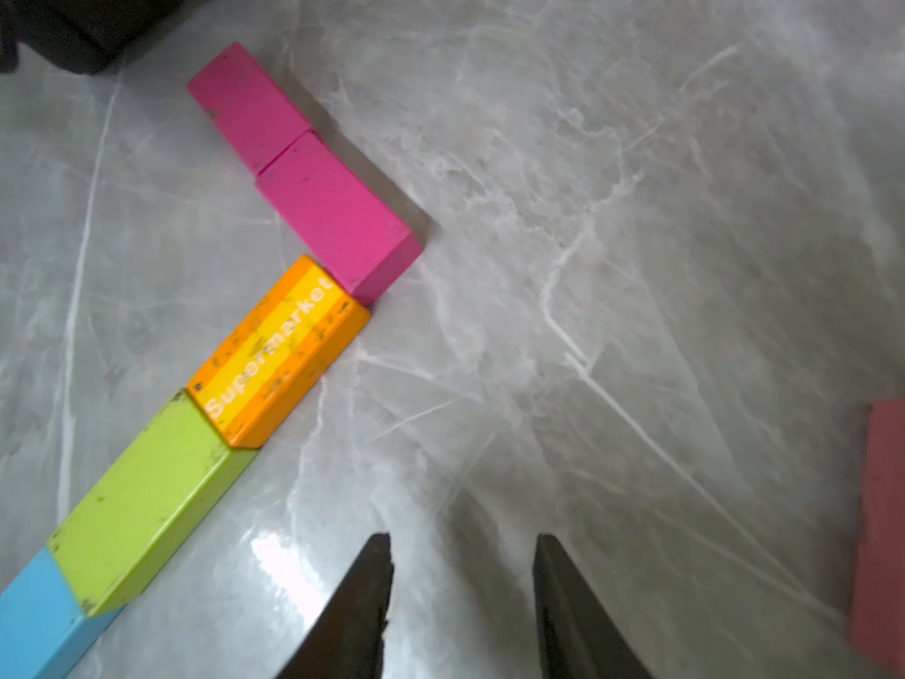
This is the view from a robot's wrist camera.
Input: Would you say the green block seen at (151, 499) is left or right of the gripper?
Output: Hmm, left.
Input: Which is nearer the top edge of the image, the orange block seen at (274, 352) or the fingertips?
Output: The orange block seen at (274, 352) is nearer the top of the image than the fingertips.
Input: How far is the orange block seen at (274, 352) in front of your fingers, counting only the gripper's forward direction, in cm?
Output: The orange block seen at (274, 352) is 4.6 centimetres ahead.
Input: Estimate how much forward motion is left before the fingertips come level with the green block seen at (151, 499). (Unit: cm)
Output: Roughly 2.2 centimetres.
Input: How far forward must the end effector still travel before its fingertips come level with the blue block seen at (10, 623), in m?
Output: About 0.005 metres.
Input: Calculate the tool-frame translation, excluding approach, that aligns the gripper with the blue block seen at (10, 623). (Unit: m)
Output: To center the blue block seen at (10, 623) on the tool axis, the gripper moves 0.141 metres to the left and 0.039 metres down.
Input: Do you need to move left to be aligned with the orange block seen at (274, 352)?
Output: Yes.
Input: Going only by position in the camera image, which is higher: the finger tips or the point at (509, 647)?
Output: In the camera image, the finger tips appear higher than the point at (509, 647).
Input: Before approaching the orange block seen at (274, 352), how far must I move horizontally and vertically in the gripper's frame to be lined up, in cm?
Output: In the end effector's frame, pointing the fingers straight at the orange block seen at (274, 352) calls for a shift of 6.2 centimetres to the left and 2.8 centimetres up.
